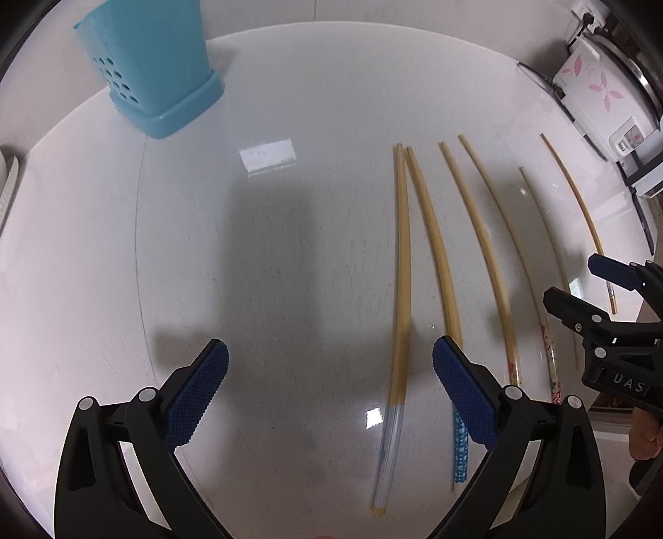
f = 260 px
Operator: Pixel column 170, row 362: more than 20 cm from the lens or not? Answer yes or no.
Robot: No.
Operator: Quick one: pixel column 242, row 370 nearer the lens than pixel column 448, row 181? Answer yes or no.
Robot: Yes.
Operator: pixel column 430, row 267 further than 22 cm from cam
Answer yes or no.
Robot: No.
Operator: Camera distance of pixel column 465, row 173 in cm? A rough figure will do.
Robot: ~16 cm.
Operator: Could you estimate how far pixel column 314, row 472 is from the camera in cm? A rough figure will do.
Robot: ~11 cm.
